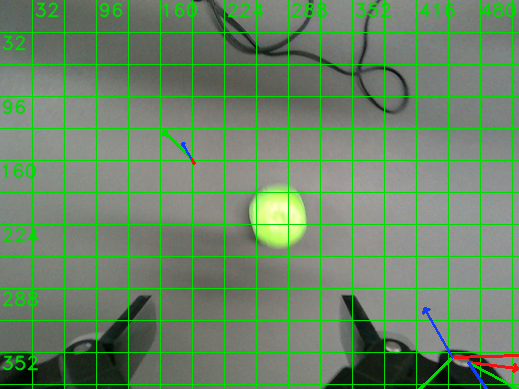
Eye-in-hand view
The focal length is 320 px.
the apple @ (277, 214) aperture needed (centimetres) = 6.3
